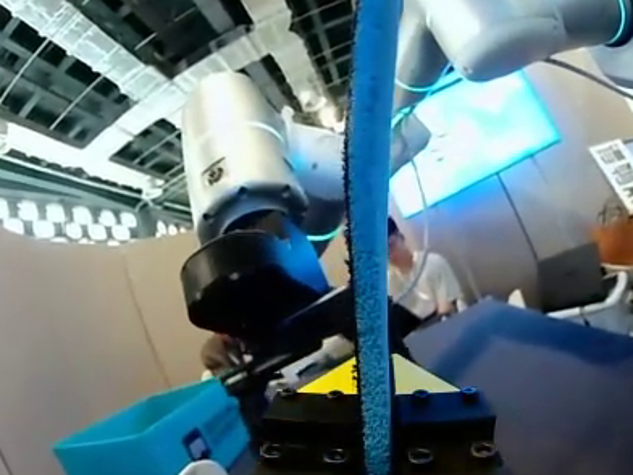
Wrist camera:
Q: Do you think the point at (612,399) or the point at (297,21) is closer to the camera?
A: point at (612,399)
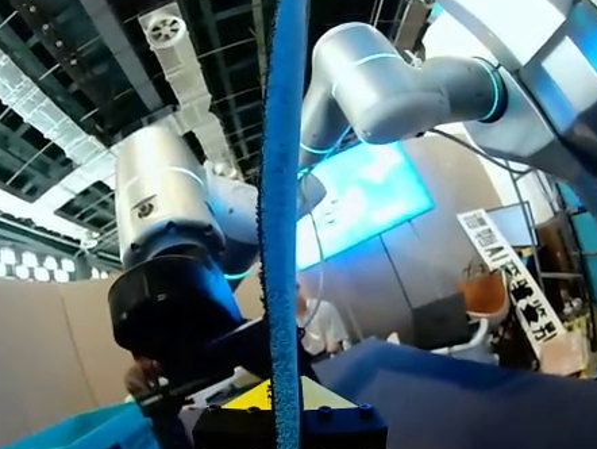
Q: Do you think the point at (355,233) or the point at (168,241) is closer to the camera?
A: point at (168,241)
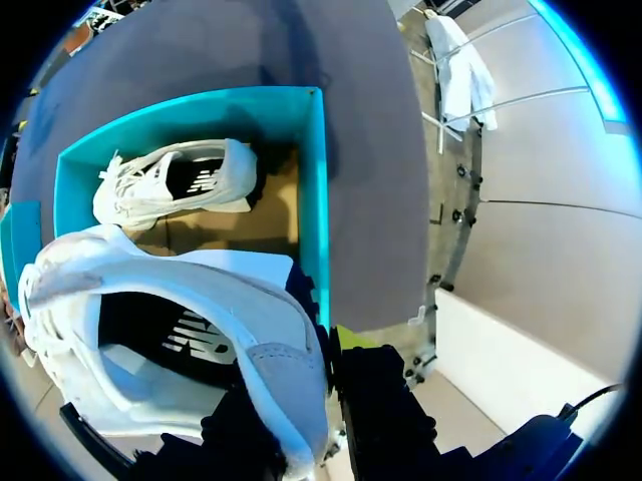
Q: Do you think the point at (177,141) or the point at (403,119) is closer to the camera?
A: point at (177,141)
